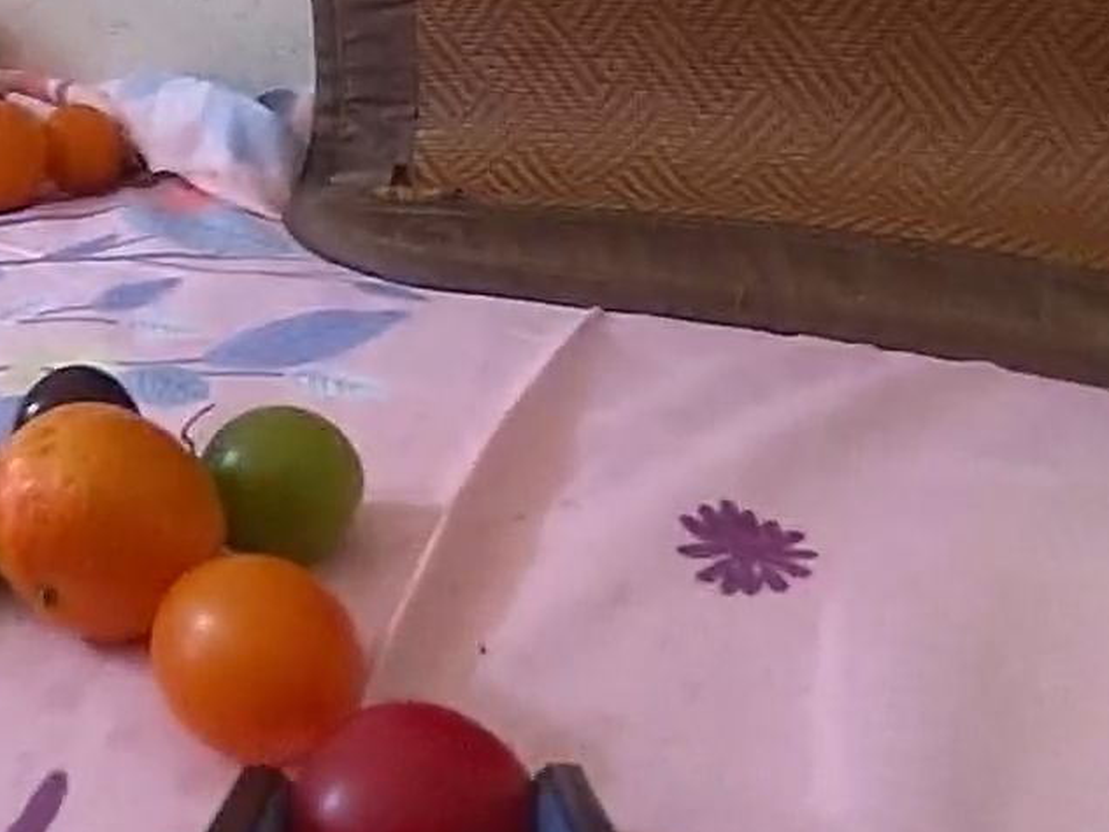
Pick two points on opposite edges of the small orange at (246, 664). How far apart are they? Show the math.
True size ≈ 2.9 cm
Edges: (168, 711), (343, 606)
Apparent size = √((343 - 168)² + (711 - 606)²) = 204 px
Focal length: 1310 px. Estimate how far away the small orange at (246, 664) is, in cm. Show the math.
Depth = focal length · true size / apparent size = 1310 · 2.9 / 204 = 18.6 cm
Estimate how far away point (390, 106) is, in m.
0.429
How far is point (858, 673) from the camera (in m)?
0.201
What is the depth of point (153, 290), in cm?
35.0
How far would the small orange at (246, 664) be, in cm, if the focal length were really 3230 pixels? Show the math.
Depth = focal length · true size / apparent size = 3230 · 2.9 / 204 = 45.9 cm
